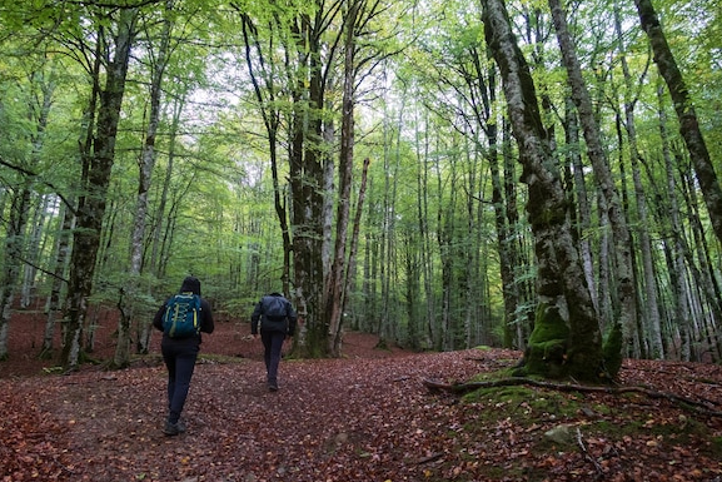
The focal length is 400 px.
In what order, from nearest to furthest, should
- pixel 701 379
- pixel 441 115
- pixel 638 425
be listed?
pixel 638 425 → pixel 701 379 → pixel 441 115

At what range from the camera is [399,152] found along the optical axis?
26536 mm

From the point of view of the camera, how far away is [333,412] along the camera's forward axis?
6.51 meters

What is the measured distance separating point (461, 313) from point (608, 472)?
28.9 meters

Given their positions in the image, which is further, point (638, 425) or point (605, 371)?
point (605, 371)

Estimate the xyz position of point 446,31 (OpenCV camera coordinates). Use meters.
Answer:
(3.28, -8.03, 15.37)

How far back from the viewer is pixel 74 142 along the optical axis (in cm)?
1120

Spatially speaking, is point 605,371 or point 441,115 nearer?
point 605,371

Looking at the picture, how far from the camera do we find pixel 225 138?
38.5 feet

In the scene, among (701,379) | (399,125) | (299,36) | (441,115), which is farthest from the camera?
(399,125)

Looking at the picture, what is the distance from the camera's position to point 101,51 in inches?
388

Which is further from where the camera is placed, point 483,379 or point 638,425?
point 483,379

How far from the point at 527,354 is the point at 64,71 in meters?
15.5

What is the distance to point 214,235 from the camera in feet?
56.7

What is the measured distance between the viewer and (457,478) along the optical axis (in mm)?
3766

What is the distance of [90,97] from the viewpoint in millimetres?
10893

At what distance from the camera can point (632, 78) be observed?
41.2 ft

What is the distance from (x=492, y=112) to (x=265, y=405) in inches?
519

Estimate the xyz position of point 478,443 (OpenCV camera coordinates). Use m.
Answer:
(1.25, 2.15, 4.24)

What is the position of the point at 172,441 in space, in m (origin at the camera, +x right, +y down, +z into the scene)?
(-2.39, 2.54, 5.08)

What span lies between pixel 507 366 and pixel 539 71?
8.36m

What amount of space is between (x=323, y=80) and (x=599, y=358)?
11.0 metres

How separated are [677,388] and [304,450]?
17.2 feet
